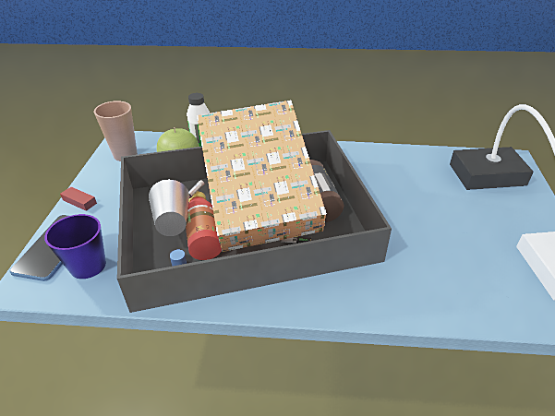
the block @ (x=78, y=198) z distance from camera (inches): 32.8
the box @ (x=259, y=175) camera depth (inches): 27.3
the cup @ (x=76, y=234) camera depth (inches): 28.4
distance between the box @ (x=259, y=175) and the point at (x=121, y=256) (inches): 9.1
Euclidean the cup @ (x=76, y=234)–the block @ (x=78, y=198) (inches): 5.3
